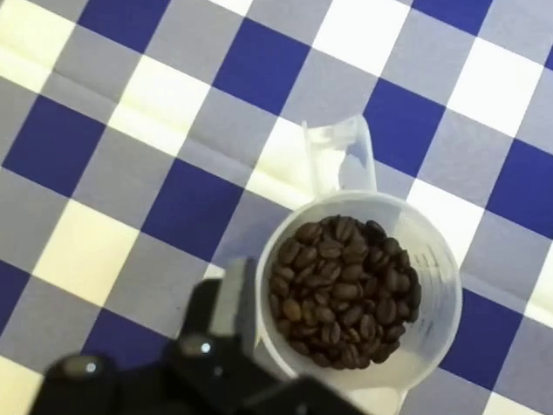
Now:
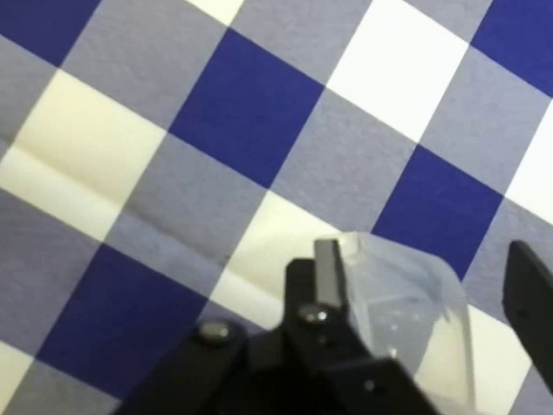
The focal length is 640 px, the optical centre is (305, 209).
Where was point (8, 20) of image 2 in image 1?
[111, 29]
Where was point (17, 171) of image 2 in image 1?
[122, 118]
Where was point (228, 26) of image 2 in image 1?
[245, 16]
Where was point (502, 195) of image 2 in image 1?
[445, 106]
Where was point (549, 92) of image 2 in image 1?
[474, 32]
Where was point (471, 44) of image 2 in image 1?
[412, 6]
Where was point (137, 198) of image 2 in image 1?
[195, 128]
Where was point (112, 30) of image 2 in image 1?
[173, 28]
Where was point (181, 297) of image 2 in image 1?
[227, 188]
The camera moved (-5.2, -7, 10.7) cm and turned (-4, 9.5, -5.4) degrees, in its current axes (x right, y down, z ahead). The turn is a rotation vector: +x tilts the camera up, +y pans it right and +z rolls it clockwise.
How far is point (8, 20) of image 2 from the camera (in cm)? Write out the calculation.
Match in image 1: (111, 29)
Lens distortion: small
Corrected for the turn = (111, 29) rotated by (4, -9.5, 5.4) degrees = (4, -59)
Parallax in y = -59 − 20 = -79 px
Pixels from centre = -59 − 209 = -268 px
Depth = (focal length × move down − pixels from centre × move ahead) ÷ parallax = (640 × (-7) − (-268) × 10.7) ÷ (-79) = (-4480 − (-2867.6)) ÷ (-79) = -1612.4 ÷ (-79) = 20.4 cm
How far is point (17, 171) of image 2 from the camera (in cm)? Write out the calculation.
Match in image 1: (122, 118)
Lens distortion: small
Corrected for the turn = (122, 118) rotated by (4, -9.5, 5.4) degrees = (10, 41)
Parallax in y = 41 − 171 = -130 px
Pixels from centre = 41 − 209 = -168 px
Depth = (focal length × move down − pixels from centre × move ahead) ÷ parallax = (640 × (-7) − (-168) × 10.7) ÷ (-130) = (-4480 − (-1797.6)) ÷ (-130) = -2682.4 ÷ (-130) = 20.6 cm
